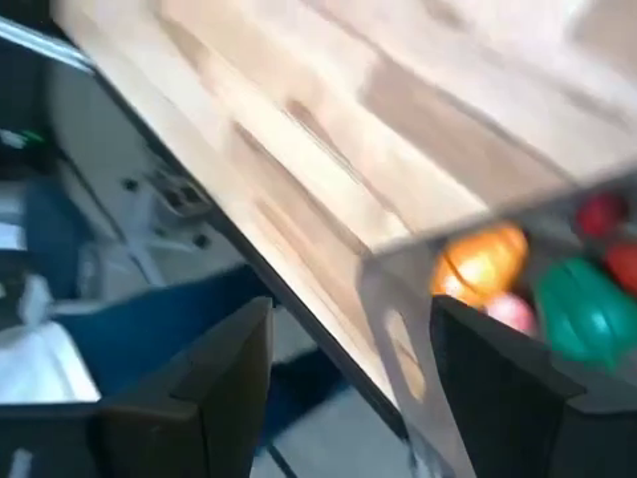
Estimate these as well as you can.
How much distance separates the camera from the point at [4, 100]?
A. 6.001 m B. 2.909 m C. 1.410 m D. 0.683 m
Answer: D.
What's the camera depth reading for the point at [228, 452]?
A. 0.071 m B. 0.036 m
Answer: A.
Depth estimate for the point at [491, 69], please.
A. 0.887 m B. 0.143 m C. 0.483 m D. 0.263 m
Answer: D.
What's the distance from my viewpoint to the point at [43, 217]?
A. 1.626 m B. 2.369 m
Answer: A.
Distance from camera to the point at [335, 71]: does it exceed 0.21 m?
A. No B. Yes
Answer: B.
